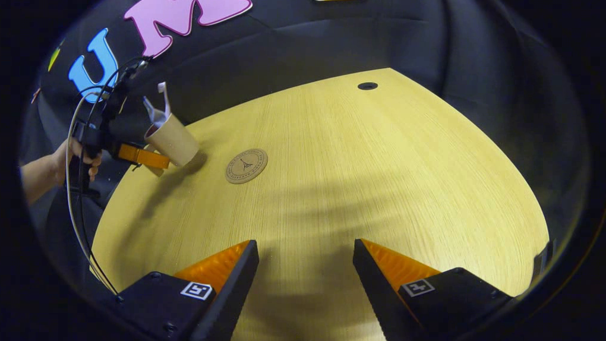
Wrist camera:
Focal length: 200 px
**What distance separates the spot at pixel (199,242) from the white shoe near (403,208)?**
Not in view.

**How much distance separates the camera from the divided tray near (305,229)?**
Not visible.

